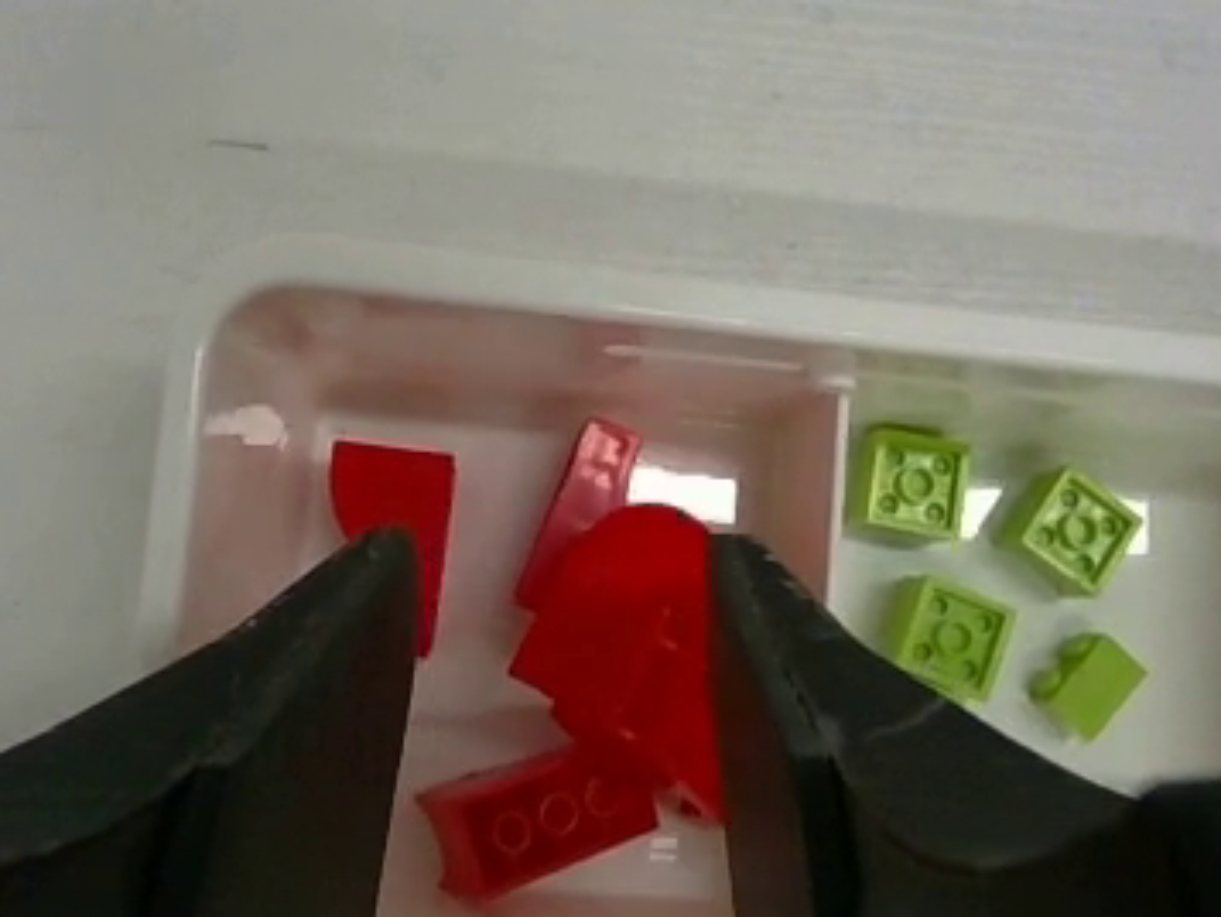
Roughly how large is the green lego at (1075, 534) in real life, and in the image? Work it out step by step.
Physical size ~ 2.0 cm
Opposite edges: (1017, 496), (1117, 563)
Size in pixels = sqrt((1117 - 1017)**2 + (563 - 496)**2) = 120 px
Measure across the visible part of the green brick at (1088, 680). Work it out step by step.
Physical size ~ 1.7 cm
Opposite edges: (1054, 720), (1120, 646)
Size in pixels = sqrt((1120 - 1054)**2 + (720 - 646)**2) = 99 px
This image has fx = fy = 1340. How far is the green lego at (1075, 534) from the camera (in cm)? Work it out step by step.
Distance from the camera = focal length * physical size / size in pixels = 1340 * 2.0 / 120 = 22.3 cm
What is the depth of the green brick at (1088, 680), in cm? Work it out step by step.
Distance from the camera = focal length * physical size / size in pixels = 1340 * 1.7 / 99 = 23.0 cm
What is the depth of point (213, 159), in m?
0.232
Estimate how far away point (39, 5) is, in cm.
23.2
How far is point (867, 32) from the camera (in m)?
0.248
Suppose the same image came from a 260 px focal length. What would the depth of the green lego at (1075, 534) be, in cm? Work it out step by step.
Distance from the camera = focal length * physical size / size in pixels = 260 * 2.0 / 120 = 4.3 cm
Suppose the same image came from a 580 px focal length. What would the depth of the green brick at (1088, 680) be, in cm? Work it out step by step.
Distance from the camera = focal length * physical size / size in pixels = 580 * 1.7 / 99 = 10.0 cm
